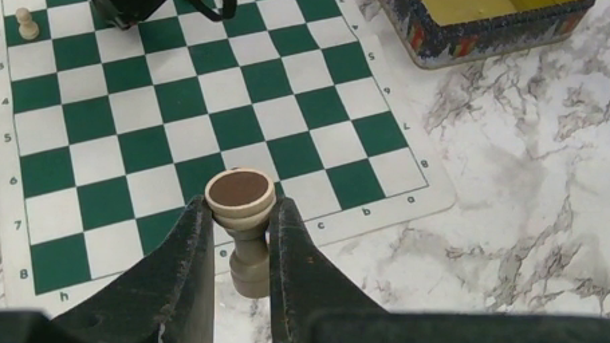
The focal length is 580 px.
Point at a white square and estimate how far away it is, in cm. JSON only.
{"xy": [52, 209], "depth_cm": 42.0}
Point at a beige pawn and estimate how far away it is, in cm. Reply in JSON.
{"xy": [237, 190], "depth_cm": 13.9}
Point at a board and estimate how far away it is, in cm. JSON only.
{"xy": [148, 106], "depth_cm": 47.3}
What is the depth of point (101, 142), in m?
0.45
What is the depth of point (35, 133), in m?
0.45
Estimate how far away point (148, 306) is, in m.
0.08
